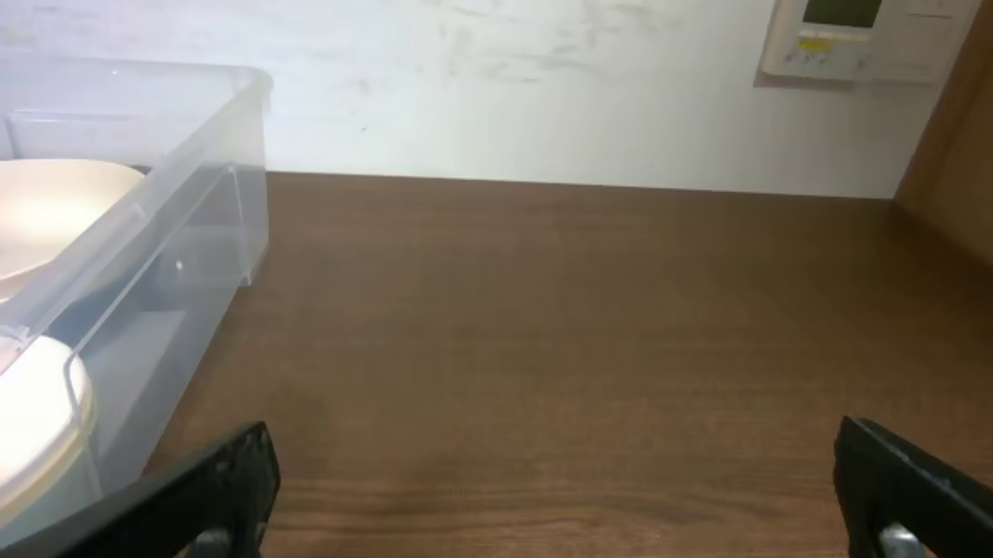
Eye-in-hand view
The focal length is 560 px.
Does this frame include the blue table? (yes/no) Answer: No
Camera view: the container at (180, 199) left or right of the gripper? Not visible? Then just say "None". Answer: Left
